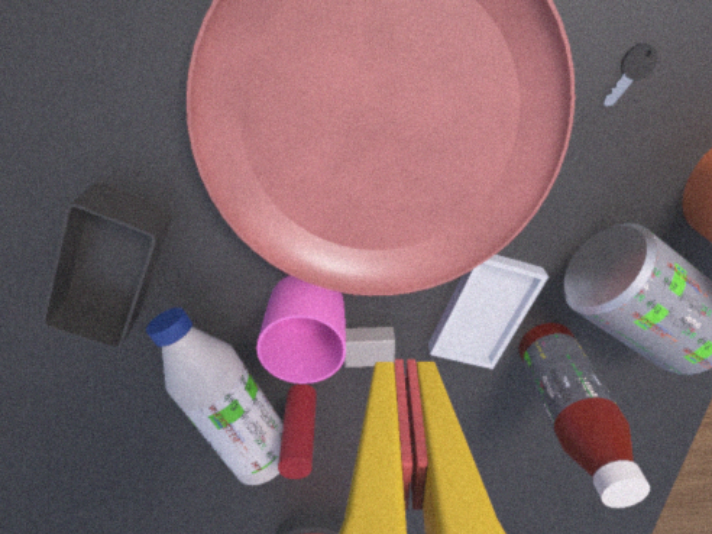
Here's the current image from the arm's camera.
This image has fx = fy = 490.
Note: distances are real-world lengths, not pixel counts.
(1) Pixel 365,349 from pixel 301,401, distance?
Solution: 7.9 centimeters
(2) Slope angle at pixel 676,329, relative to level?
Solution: 0°
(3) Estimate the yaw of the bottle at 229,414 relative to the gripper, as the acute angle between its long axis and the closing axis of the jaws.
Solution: 70°
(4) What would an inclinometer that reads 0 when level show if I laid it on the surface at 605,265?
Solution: 90°
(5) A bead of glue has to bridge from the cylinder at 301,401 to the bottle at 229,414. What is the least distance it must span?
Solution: 0.7 centimeters
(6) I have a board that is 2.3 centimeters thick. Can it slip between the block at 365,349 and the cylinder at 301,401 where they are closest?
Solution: yes
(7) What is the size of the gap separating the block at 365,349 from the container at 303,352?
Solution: 0.8 centimeters
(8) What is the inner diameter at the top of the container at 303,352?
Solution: 5.9 centimeters
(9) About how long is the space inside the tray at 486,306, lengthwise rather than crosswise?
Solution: 9.1 centimeters
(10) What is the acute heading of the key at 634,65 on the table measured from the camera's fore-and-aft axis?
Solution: 42°
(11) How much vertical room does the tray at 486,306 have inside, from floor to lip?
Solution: 1.0 centimeters
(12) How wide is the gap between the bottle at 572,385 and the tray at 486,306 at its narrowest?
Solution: 1.8 centimeters
